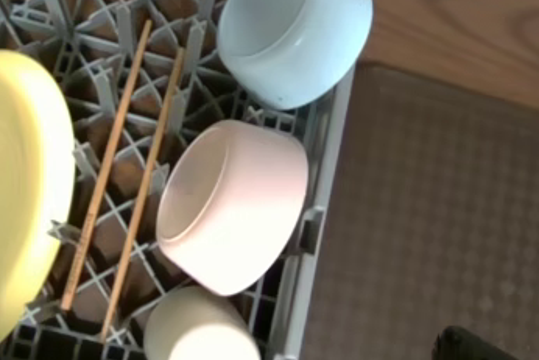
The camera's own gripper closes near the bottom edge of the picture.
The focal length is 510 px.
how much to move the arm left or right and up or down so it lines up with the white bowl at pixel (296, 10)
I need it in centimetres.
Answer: Right by 5.7cm and up by 2.5cm.
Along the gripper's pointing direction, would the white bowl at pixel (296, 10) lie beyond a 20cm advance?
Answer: Yes.
